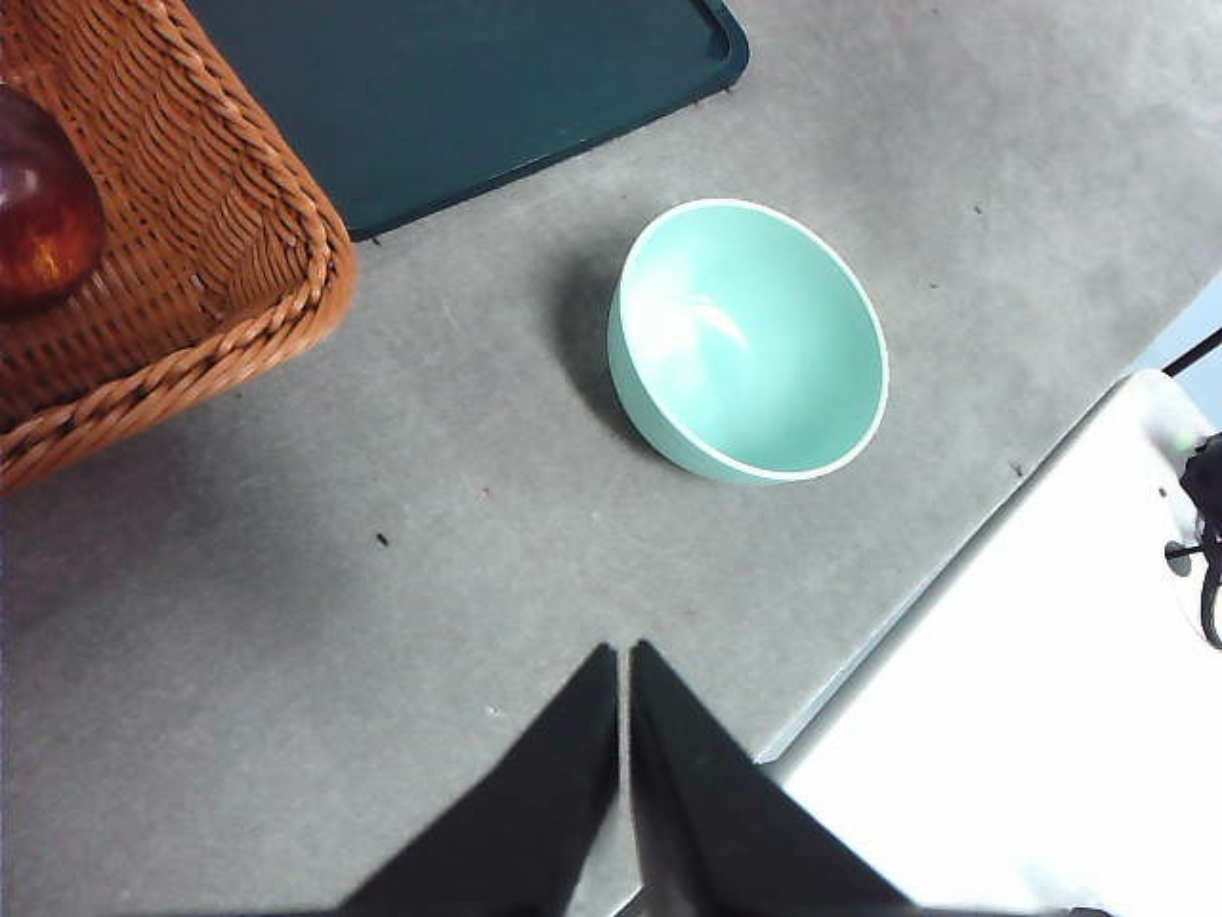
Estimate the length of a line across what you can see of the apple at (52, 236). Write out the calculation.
Real span ~ 5.5 cm
Edges: (52, 117), (52, 304)
Apparent span = 304 - 117 = 187 px
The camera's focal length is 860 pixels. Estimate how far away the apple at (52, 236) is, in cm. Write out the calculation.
Distance from the camera = focal length * real span / apparent span = 860 * 5.5 / 187 = 25.3 cm
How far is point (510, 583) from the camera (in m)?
0.33
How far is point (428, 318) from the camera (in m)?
0.35
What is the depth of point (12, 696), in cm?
25.4
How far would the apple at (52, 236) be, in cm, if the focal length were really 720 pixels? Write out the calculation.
Distance from the camera = focal length * real span / apparent span = 720 * 5.5 / 187 = 21.2 cm
